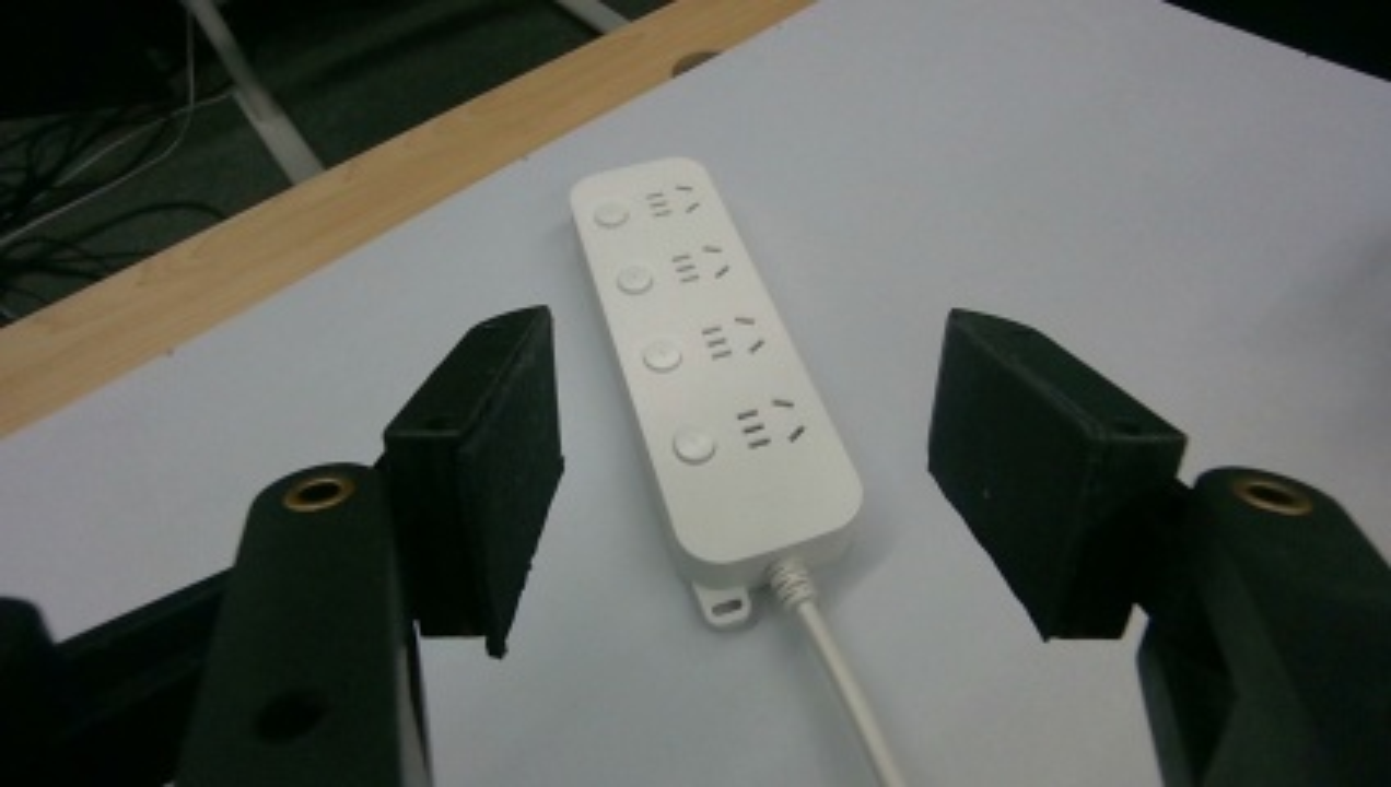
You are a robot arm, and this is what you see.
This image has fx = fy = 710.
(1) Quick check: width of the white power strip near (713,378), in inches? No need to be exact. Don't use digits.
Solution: Three inches.
